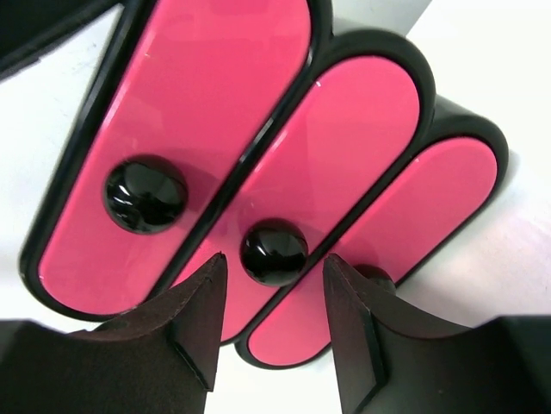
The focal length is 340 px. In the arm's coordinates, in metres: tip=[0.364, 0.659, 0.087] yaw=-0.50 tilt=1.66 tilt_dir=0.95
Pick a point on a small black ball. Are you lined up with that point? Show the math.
Small black ball: at (274, 247)
Going straight down, the gripper lands at: (275, 260)
Gap right in the picture ≈ 0.005 m
Gap up in the picture ≈ 0.001 m
Picture right, in the arm's axes = (cos(yaw), sin(yaw)) = (cos(-0.50), sin(-0.50)) = (0.878, -0.479)
Picture up, in the arm's axes = (-sin(yaw), cos(yaw)) = (0.479, 0.878)
Move = gap right · picture right + gap up · picture up = 0.005 · (0.878, -0.479) + 0.001 · (0.479, 0.878) = (0.005, -0.002) m
Target = tip + move = (0.364, 0.659) + (0.005, -0.002) = (0.369, 0.657) m
Length of the move = √(0.005² + (-0.002)²) = 0.005 m
Lined up (within 0.02 m)? 0.005 < 0.02, so yes
